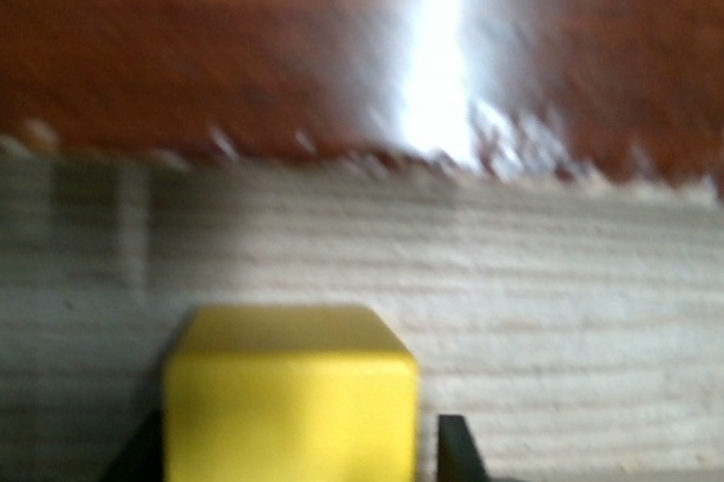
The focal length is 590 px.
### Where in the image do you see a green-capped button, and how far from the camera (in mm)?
I can't find the green-capped button in this picture.

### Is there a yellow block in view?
yes

